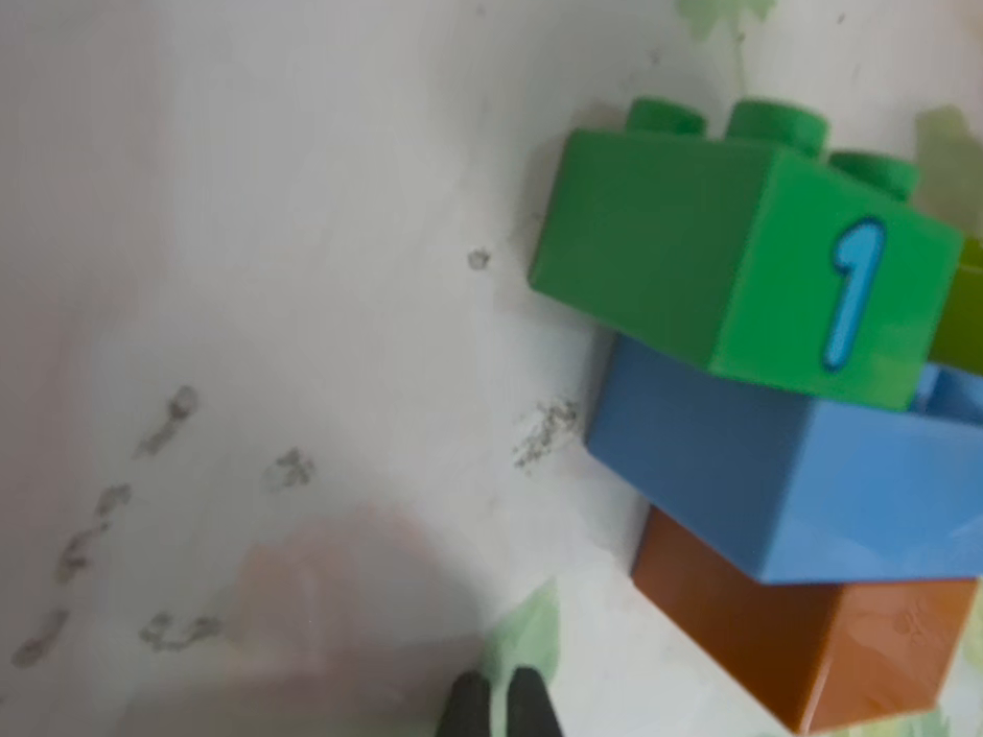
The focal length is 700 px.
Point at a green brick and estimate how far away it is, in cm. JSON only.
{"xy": [689, 239], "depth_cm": 6.9}
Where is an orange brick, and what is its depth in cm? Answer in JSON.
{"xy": [836, 652], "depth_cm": 8.6}
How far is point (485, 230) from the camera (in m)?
0.084
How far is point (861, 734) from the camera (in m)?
0.158
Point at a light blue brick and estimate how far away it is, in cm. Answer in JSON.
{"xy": [822, 491], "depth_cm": 7.6}
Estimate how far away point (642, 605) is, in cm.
11.3
